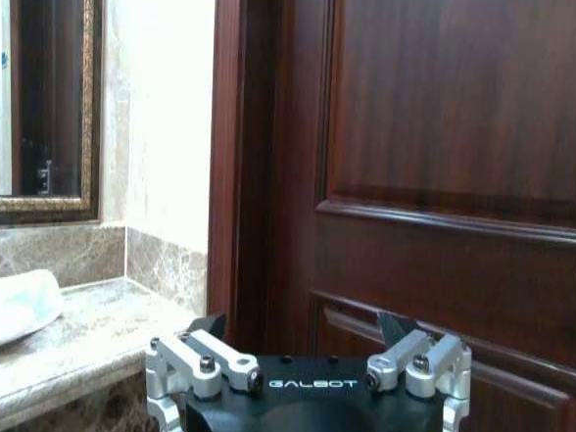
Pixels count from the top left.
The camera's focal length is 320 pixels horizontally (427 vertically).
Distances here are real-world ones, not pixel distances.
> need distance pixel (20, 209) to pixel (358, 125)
29.6 inches
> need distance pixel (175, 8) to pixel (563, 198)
33.1 inches
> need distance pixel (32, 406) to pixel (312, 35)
26.6 inches
